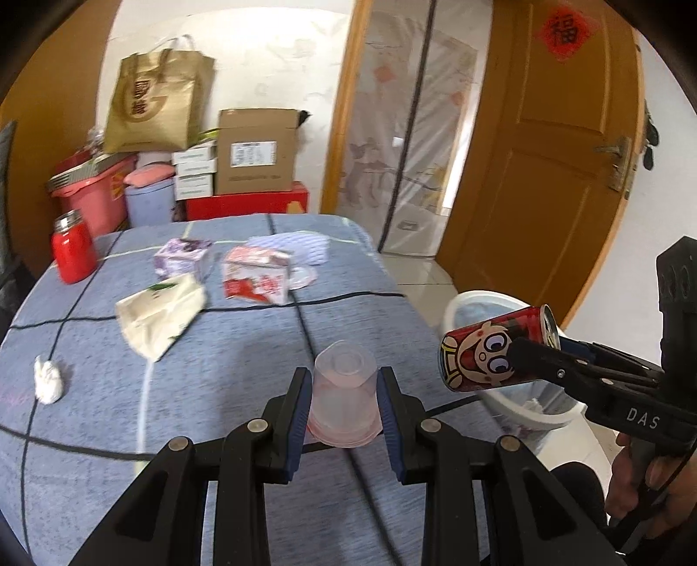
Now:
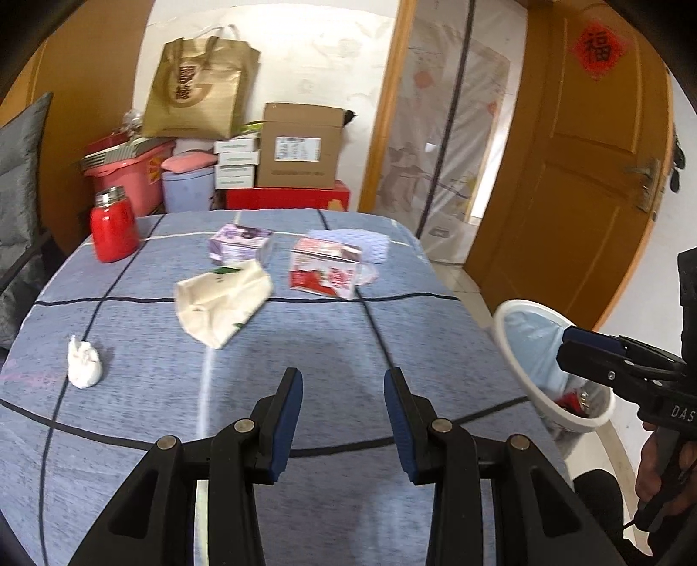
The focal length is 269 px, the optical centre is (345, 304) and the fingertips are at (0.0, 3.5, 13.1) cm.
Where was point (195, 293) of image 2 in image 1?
[135, 310]
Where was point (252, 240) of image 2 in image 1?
[191, 253]
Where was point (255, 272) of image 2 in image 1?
[190, 285]
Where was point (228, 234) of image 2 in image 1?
[172, 249]
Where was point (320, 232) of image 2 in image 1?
[260, 238]
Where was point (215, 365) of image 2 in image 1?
[153, 376]
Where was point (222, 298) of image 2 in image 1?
[161, 313]
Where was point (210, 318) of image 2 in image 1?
[149, 332]
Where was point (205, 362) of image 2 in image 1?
[145, 375]
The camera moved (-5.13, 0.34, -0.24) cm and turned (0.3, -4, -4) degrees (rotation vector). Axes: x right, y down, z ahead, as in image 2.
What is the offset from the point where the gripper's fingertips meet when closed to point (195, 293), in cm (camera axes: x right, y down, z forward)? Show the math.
Same point in image 1: (135, 310)
Lens distortion: too large to triangulate
Estimated depth ≈ 21.2 cm
Right of the camera ≈ -13.3 cm
Down from the camera ≈ -1.0 cm
From the fingertips = (right, down, depth) - fingertips = (-13.3, -1.0, 21.2) - (0.0, 3.5, 13.1) = (-13.3, -4.5, 8.1) cm
Is that point where the fingertips would close? no
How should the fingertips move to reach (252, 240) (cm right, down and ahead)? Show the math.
Same point in image 1: (191, 253)
Lens distortion: too large to triangulate
Estimated depth ≈ 29.9 cm
Right of the camera ≈ -11.1 cm
Down from the camera ≈ -7.5 cm
From the fingertips = (right, down, depth) - fingertips = (-11.1, -7.5, 29.9) - (0.0, 3.5, 13.1) = (-11.1, -11.0, 16.8) cm
Is that point where the fingertips would close? no
